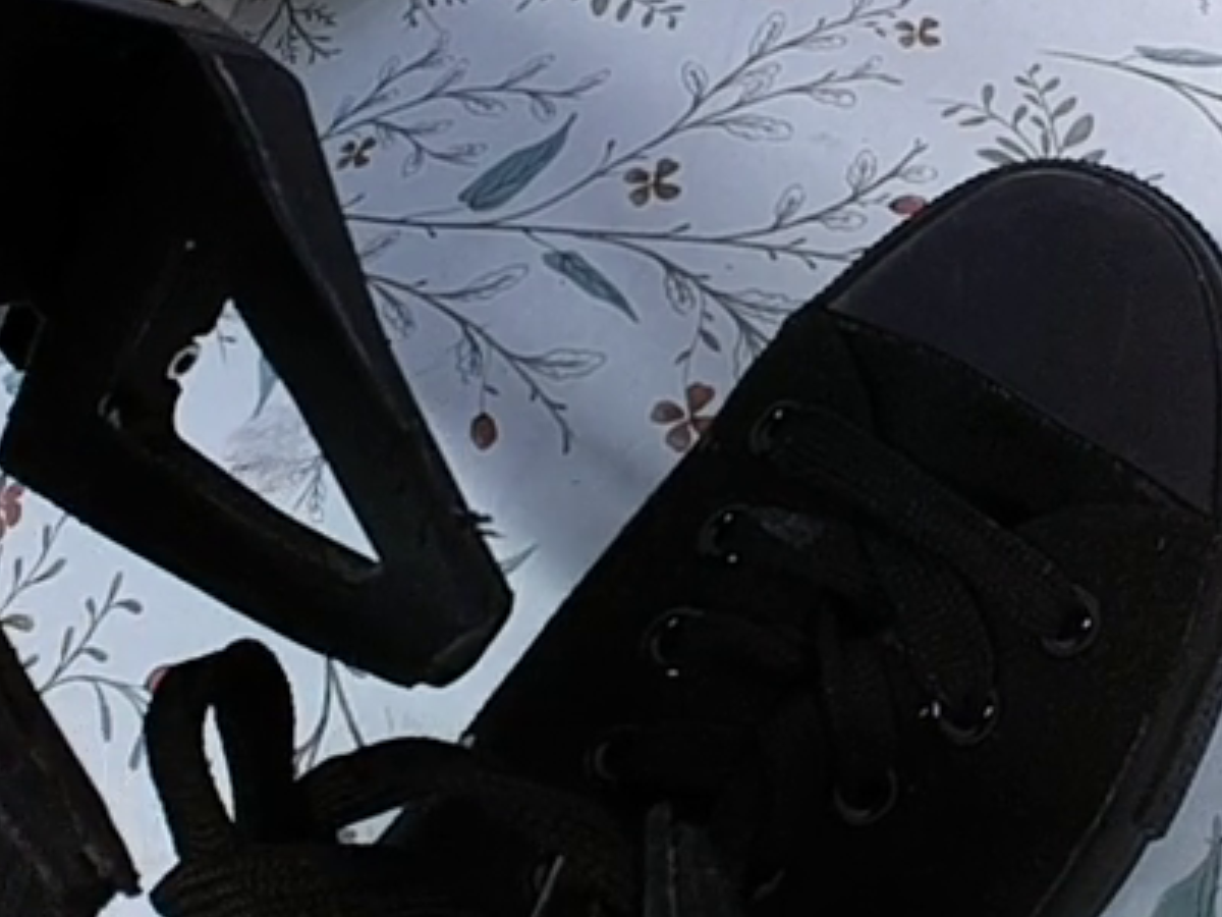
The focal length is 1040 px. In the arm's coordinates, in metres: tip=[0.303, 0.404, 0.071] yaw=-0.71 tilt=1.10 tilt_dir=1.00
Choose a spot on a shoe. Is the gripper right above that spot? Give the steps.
Shoe: pixel (911, 637)
Going straight down, the gripper lands at: (743, 914)
Gap right in the image ≈ 0.030 m
Gap up in the image ≈ 0.027 m
Image right, in the arm's axes = (cos(yaw), sin(yaw)) = (cos(-0.71), sin(-0.71)) = (0.758, -0.652)
Image up, in the arm's axes = (-sin(yaw), cos(yaw)) = (0.652, 0.758)
Move = gap right × image right + gap up × image up = 0.030 × (0.758, -0.652) + 0.027 × (0.652, 0.758) = (0.040, 0.001) m
New position = tip + move = (0.303, 0.404) + (0.040, 0.001) = (0.343, 0.405) m
Distance to move = √(0.040² + 0.001²) = 0.040 m
Lined up (within 0.02 m)? 0.040 ≥ 0.02, so no
